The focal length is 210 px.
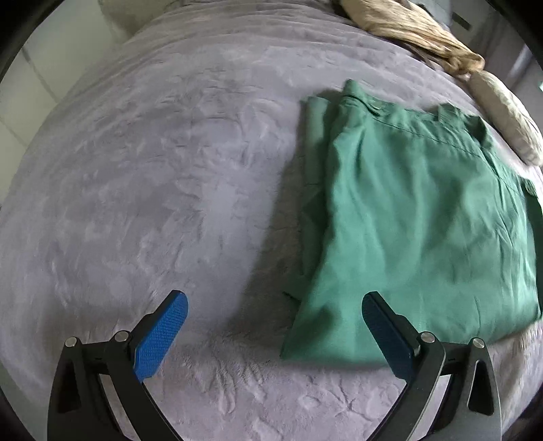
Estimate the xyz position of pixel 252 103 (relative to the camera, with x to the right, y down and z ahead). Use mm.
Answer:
(-23, -144, 207)

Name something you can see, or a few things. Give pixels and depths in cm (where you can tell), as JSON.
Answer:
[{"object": "grey plush blanket", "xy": [152, 169], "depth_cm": 17.1}, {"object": "green garment", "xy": [407, 221], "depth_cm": 17.6}, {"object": "crumpled beige cloth", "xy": [407, 30]}]

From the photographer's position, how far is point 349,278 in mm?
142

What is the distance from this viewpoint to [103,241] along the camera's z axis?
143 mm

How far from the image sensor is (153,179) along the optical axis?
0.168 metres

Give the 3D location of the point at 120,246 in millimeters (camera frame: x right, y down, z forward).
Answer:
(-130, 14, 145)

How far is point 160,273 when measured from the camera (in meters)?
0.144

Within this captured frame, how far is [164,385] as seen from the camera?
4.47 inches

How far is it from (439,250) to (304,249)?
150mm

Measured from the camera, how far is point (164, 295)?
0.139m

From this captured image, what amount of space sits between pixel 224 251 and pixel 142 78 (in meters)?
0.318

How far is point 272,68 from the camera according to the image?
0.240 m

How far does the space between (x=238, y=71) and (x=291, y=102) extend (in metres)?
0.102

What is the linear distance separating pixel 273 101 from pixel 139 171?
0.545 ft

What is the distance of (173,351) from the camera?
127mm

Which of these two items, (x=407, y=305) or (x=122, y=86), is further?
(x=122, y=86)
